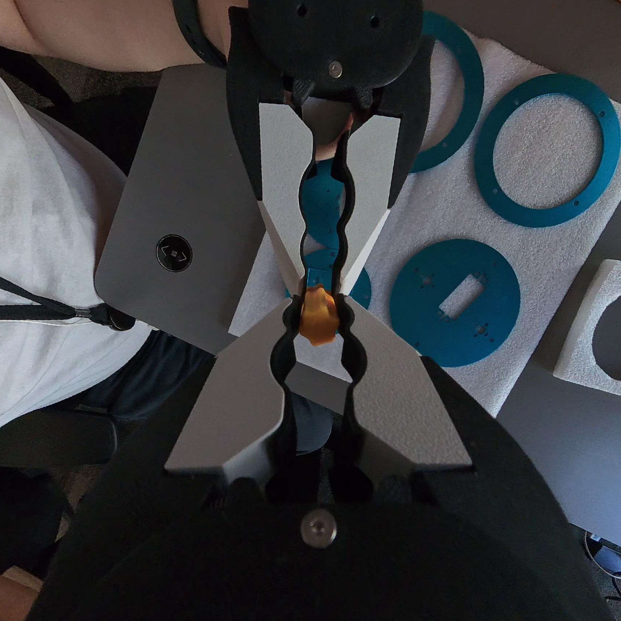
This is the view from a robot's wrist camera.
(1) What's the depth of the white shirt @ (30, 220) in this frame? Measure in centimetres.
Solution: 24.7
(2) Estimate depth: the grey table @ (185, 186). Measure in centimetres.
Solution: 28.1
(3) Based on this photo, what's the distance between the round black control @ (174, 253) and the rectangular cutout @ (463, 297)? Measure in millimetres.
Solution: 277
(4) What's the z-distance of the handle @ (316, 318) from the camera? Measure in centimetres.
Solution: 12.0
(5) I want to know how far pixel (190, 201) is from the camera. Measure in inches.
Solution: 11.1
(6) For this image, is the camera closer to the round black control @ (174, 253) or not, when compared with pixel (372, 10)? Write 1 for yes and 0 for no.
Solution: 0
